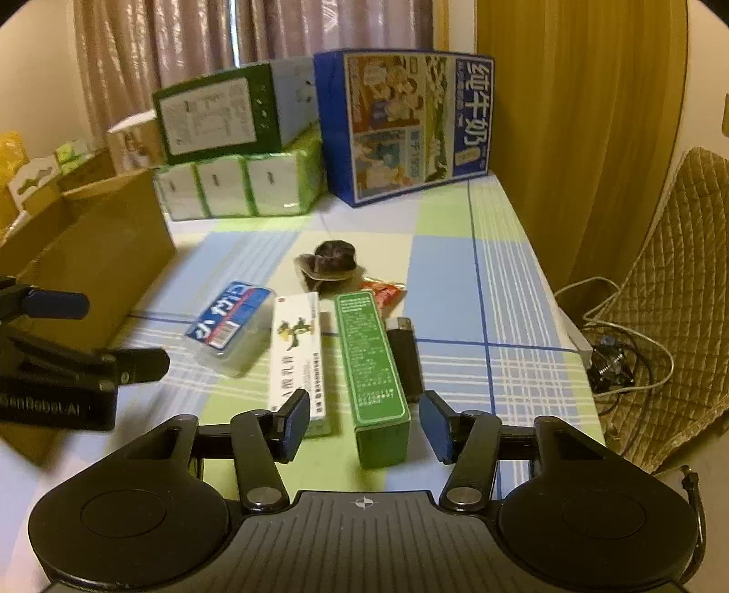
### In three-dimensional space, how far apart are the dark green carton located at column 219, row 114 and the red crinkled packet located at column 385, row 290, in cm? Round it.
34

### Determine whether the desk located at column 456, row 274 is positioned farther from the camera than the green box located at column 372, row 365. True or false?
true

### How far off is the green box located at column 372, row 365 from the glossy blue milk case located at column 410, row 123, in cm? Round it.
39

### Is the red crinkled packet located at column 385, row 290 less than 80 cm out from the lens? True or false?
true

### If you measured from the camera, would the long white box located at column 299, row 354 or the dark green carton located at column 219, row 114 be closer?
long white box

